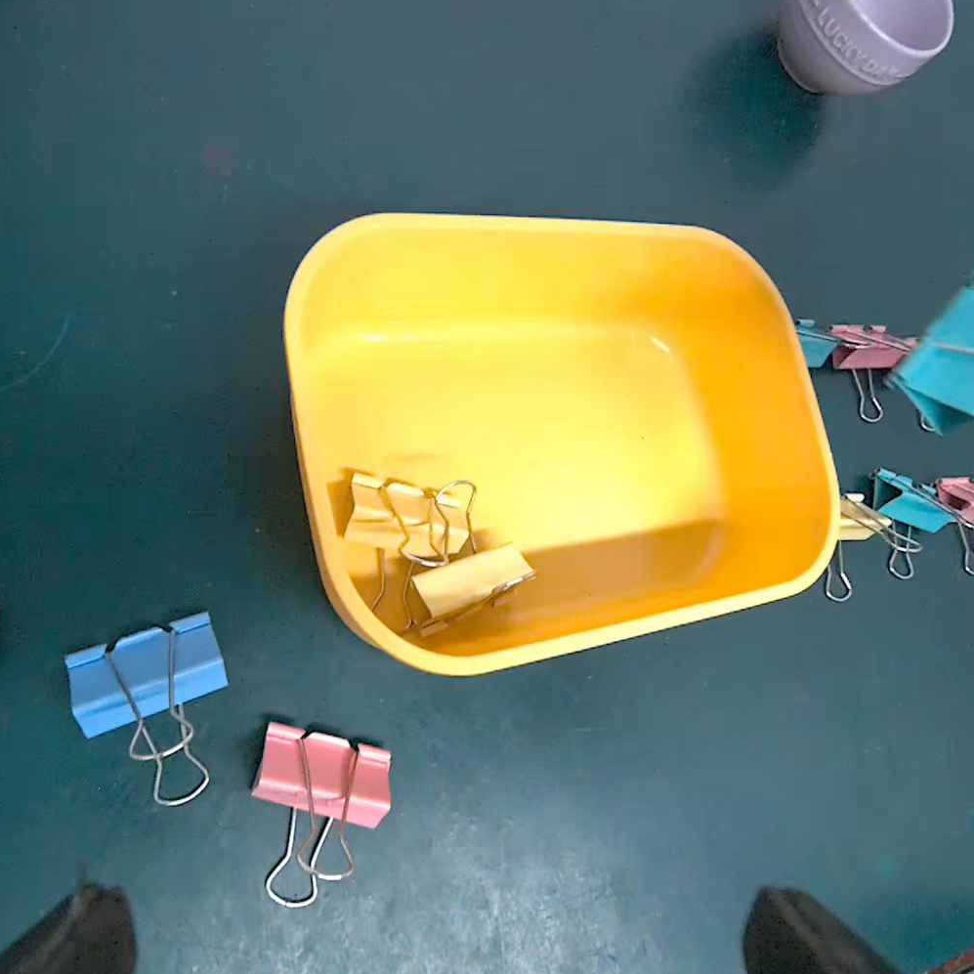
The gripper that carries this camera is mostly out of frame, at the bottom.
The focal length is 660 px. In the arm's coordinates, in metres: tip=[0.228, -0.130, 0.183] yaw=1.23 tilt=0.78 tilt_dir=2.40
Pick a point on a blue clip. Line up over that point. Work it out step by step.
Blue clip: at (134, 660)
Where the gripper would land: (281, 802)
Error right in the picture ≈ -0.055 m
Error up in the picture ≈ 0.047 m
Picture right, in the arm's axes = (cos(yaw), sin(yaw)) = (cos(1.23), sin(1.23)) = (0.334, 0.942)
Picture up, in the arm's axes = (-sin(yaw), cos(yaw)) = (-0.942, 0.334)
Move = error right * picture right + error up * picture up = -0.055 * (0.334, 0.942) + 0.047 * (-0.942, 0.334) = (-0.063, -0.036) m
New position = tip + move = (0.228, -0.130) + (-0.063, -0.036) = (0.165, -0.166) m
Distance to move = sqrt((-0.063)^2 + (-0.036)^2) = 0.073 m
Lined up to begin with (within 0.02 m)? 0.073 >= 0.02, so no
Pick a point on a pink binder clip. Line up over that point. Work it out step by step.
Pink binder clip: at (323, 775)
Where the gripper would land: (281, 802)
Error right in the picture ≈ 0.014 m
Error up in the picture ≈ 0.008 m
Picture right, in the arm's axes = (cos(yaw), sin(yaw)) = (cos(1.23), sin(1.23)) = (0.334, 0.942)
Picture up, in the arm's axes = (-sin(yaw), cos(yaw)) = (-0.942, 0.334)
Move = error right * picture right + error up * picture up = 0.014 * (0.334, 0.942) + 0.008 * (-0.942, 0.334) = (-0.003, 0.016) m
New position = tip + move = (0.228, -0.130) + (-0.003, 0.016) = (0.225, -0.114) m
Distance to move = sqrt((-0.003)^2 + 0.016^2) = 0.016 m
Lined up to begin with (within 0.02 m)? 0.016 < 0.02, so yes
